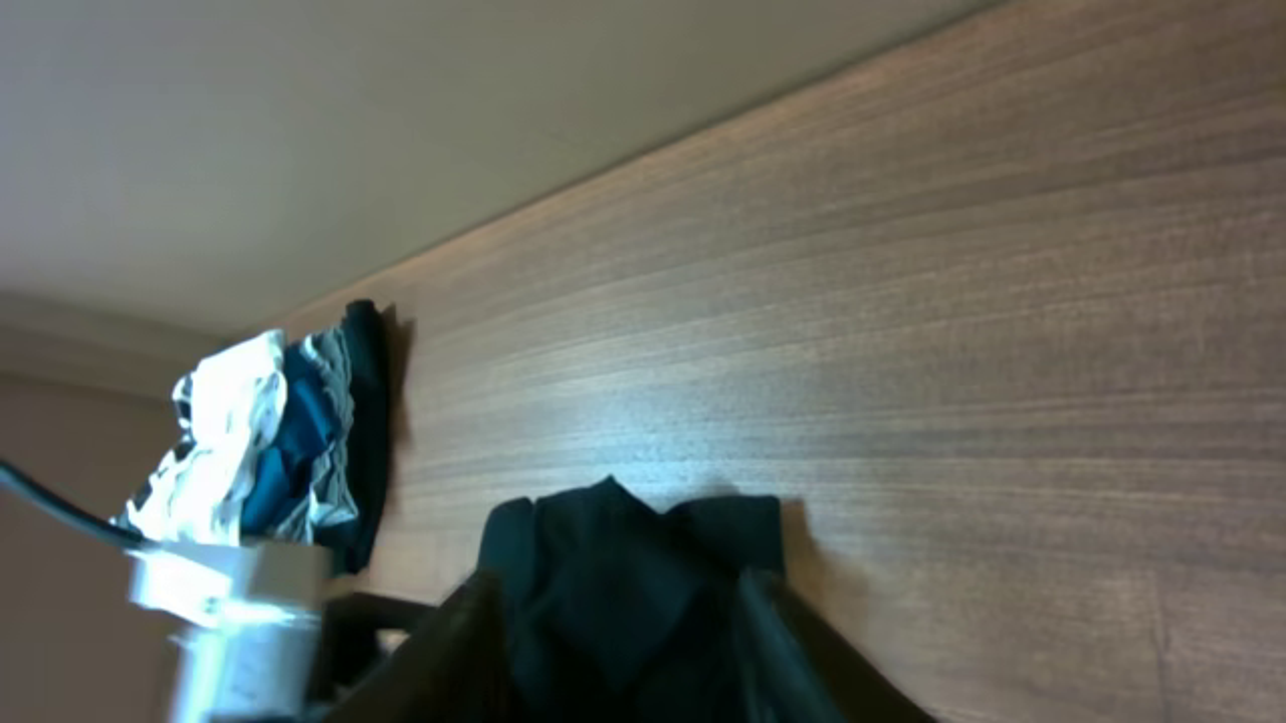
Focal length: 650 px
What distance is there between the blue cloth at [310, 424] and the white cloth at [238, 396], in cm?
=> 8.3 cm.
